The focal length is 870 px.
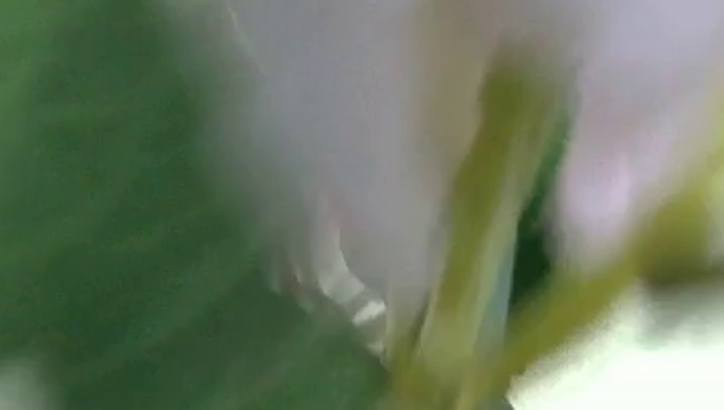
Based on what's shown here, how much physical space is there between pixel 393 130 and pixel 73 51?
0.078m

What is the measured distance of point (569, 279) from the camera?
23.0 centimetres

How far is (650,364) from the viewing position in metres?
0.242

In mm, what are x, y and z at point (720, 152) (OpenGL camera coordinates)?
(94, 14, -220)

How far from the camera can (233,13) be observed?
214mm

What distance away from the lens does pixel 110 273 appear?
0.231 metres

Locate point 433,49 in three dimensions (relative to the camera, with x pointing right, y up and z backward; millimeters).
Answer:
(18, 37, -214)

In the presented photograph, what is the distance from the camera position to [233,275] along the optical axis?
232 millimetres

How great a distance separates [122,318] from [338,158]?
0.070 metres

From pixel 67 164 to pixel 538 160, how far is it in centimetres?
11.8

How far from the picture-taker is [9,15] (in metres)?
0.216

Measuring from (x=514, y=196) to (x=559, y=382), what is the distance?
0.206ft

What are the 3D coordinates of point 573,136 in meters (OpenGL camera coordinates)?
(0.054, 0.017, -0.220)

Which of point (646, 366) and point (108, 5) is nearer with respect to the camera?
point (108, 5)

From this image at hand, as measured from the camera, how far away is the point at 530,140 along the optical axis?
21.9 centimetres

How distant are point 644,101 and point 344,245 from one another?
0.281 feet

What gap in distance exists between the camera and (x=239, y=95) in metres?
0.221

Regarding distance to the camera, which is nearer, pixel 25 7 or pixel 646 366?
pixel 25 7

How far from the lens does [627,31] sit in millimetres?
210

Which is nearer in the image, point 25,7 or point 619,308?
point 25,7
